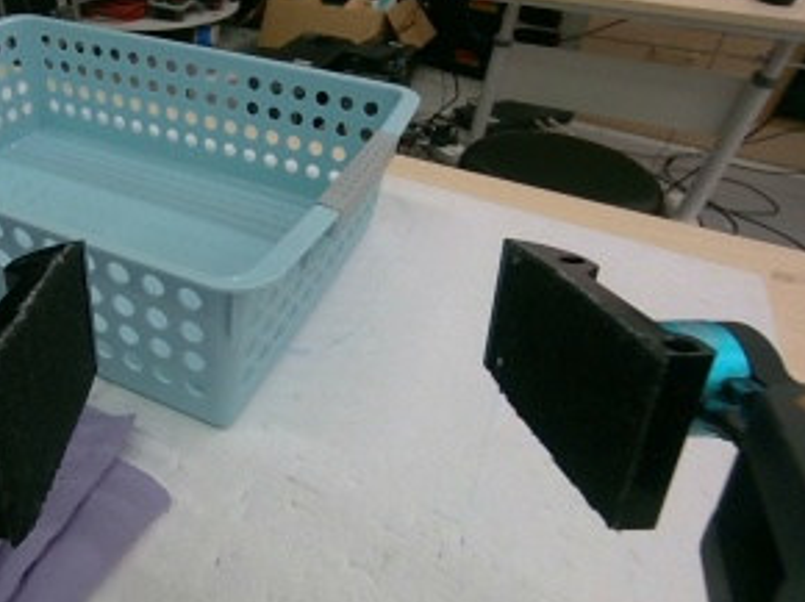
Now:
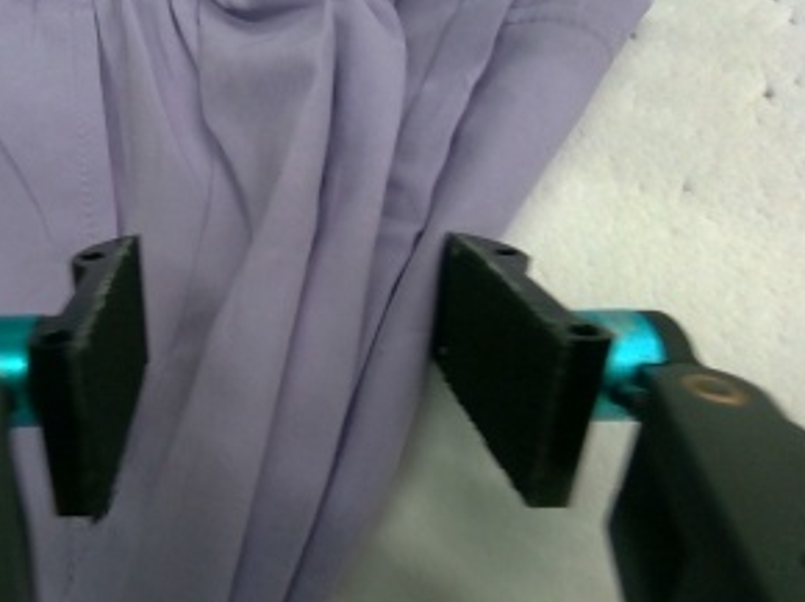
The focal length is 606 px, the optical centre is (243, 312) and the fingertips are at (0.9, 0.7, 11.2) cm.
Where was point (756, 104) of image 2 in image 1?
[209, 568]
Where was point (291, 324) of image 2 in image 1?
out of view
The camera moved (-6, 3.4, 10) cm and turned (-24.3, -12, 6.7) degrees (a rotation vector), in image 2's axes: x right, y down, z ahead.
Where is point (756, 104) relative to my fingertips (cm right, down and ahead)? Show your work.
Same point in image 1: (209, 568)
Lens distortion: small
Without the rotation = (209, 568) rotated by (24.3, 12, -6.7) degrees = (350, 293)
Shift in x = 350 - 756 = -406 px
Pixels from centre = 350 - 243 = 107 px
Depth = (focal length * move right - pixels from centre * move ahead) / shift = (606 * (-6) - 107 * 10) / (-406) = (-3636 - 1070) / (-406) = -4706 / (-406) = 11.6 cm
Right of the camera = (x - centre x) * depth / focal length = (756 - 243) * 11.6 / 606 = 9.8 cm
Down from the camera = (y - centre y) * depth / focal length = (104 - 312) * 11.6 / 606 = -4.0 cm
Offset = (right, down, depth) - fingertips = (9.8, -4.0, 11.6) - (0.9, 0.7, 11.2) = (8.9, -4.7, 0.4) cm
Between the fingers? no
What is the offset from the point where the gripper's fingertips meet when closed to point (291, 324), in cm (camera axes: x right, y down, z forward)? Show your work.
Same point in image 1: out of view, so can't triangulate
Estimated depth ~ 9.1 cm
Right of the camera = (x - centre x) * depth / focal length = (291 - 243) * 9.1 / 606 = 0.7 cm
Down from the camera = (y - centre y) * depth / focal length = (324 - 312) * 9.1 / 606 = 0.2 cm
Offset = (right, down, depth) - fingertips = (0.7, 0.2, 9.1) - (0.9, 0.7, 11.2) = (-0.2, -0.5, -2.1) cm
Between the fingers? maybe
